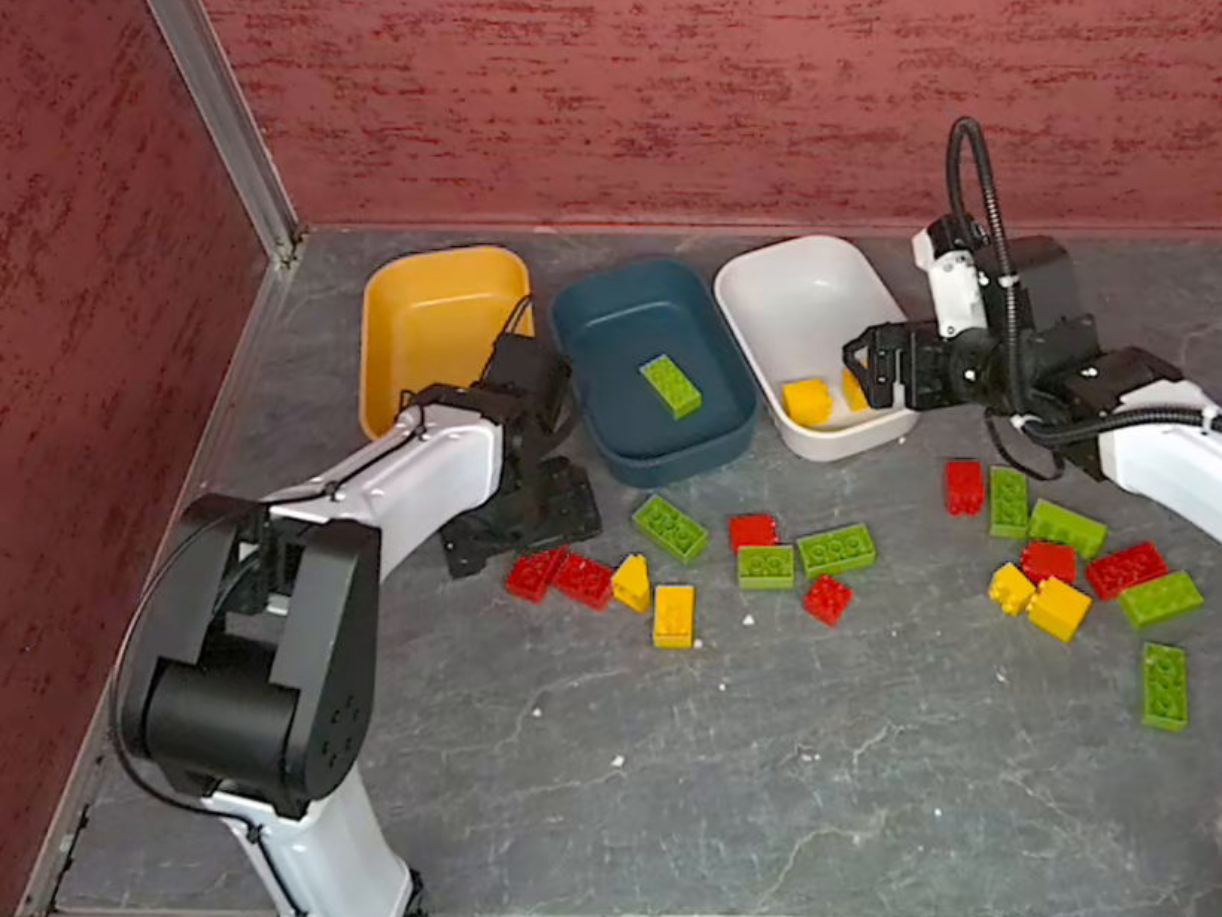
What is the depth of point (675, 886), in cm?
80.6
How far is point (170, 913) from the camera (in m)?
0.800
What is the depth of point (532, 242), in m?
1.228
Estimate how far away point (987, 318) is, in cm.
75.3
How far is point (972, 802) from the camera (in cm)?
84.3
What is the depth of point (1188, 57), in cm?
109.3
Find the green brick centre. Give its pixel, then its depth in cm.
(850, 547), 96.5 cm
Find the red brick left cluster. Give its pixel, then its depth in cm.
(584, 583), 94.6 cm
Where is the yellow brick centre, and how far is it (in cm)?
(806, 401), 105.6 cm
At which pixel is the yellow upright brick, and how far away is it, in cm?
(674, 607), 94.0 cm
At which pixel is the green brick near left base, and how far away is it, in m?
(681, 398), 1.073 m
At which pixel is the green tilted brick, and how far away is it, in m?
(657, 516), 0.985 m
